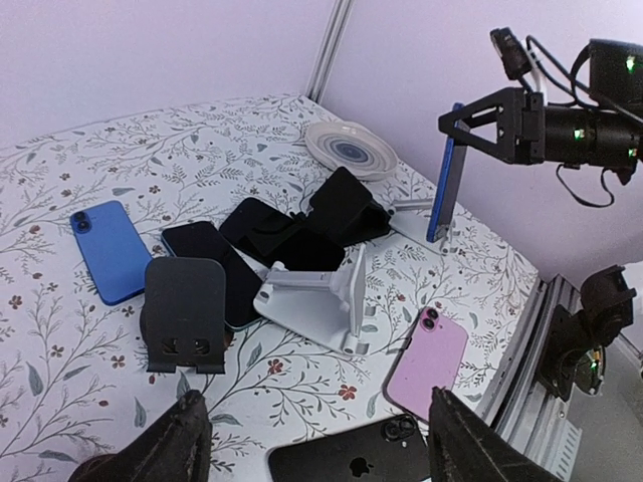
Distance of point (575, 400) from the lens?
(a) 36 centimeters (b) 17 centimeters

a

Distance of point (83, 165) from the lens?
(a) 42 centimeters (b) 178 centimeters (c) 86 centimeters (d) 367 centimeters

a

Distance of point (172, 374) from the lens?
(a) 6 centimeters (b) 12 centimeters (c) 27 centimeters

c

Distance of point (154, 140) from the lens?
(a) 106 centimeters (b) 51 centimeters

b

